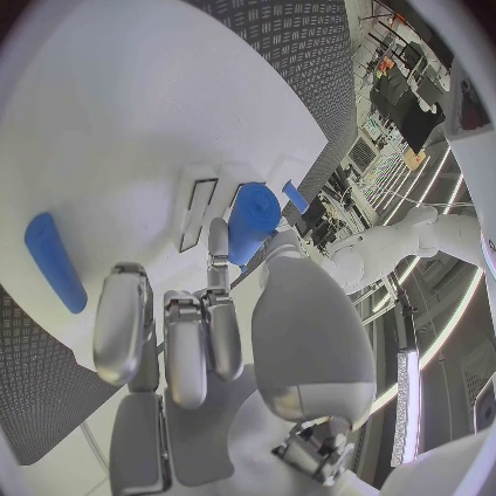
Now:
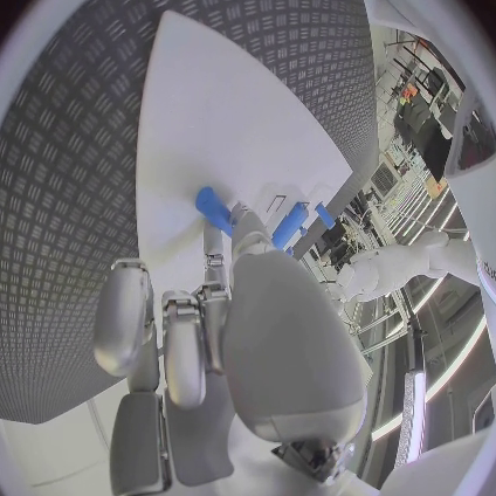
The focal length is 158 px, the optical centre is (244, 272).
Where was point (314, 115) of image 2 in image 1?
[247, 44]
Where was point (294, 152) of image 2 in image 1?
[222, 109]
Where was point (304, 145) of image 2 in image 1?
[240, 96]
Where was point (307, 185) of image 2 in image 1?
[263, 160]
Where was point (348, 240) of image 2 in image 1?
[328, 218]
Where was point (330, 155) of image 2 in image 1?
[293, 115]
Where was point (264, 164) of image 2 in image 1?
[165, 137]
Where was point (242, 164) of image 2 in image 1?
[117, 149]
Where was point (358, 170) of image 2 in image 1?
[335, 141]
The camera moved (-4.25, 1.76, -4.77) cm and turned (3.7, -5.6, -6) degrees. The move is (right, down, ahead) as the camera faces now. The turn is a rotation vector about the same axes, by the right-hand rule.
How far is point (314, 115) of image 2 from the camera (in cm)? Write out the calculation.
Same point in image 1: (247, 44)
Lens distortion: too large to triangulate
Estimated depth ~ 10.0 cm
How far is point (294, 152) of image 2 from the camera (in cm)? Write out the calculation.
Same point in image 1: (222, 109)
Lens distortion: too large to triangulate
Estimated depth ~ 12.2 cm
